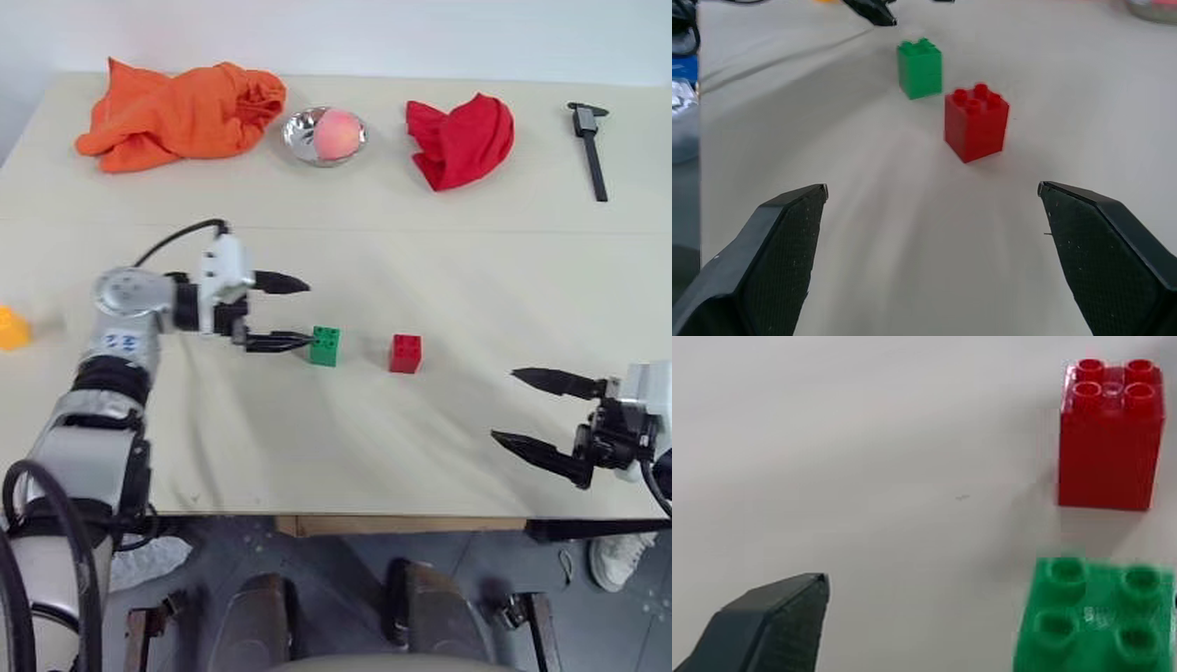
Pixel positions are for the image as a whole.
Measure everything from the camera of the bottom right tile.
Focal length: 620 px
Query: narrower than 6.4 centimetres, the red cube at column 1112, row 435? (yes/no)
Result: Yes.
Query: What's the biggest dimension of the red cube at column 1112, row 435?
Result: Around 4.7 centimetres.
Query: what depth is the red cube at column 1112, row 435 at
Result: Around 19.0 centimetres.
